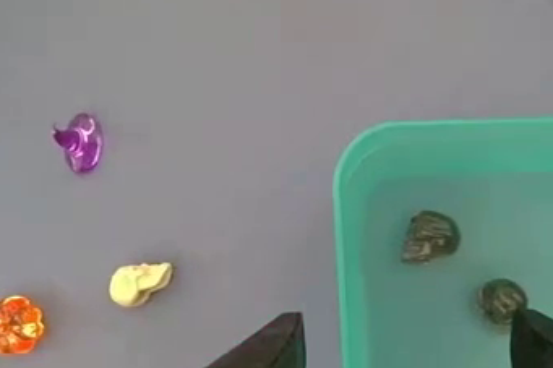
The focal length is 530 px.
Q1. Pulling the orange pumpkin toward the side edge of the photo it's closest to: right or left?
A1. left

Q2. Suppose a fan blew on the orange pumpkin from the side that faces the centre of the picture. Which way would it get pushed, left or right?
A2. left

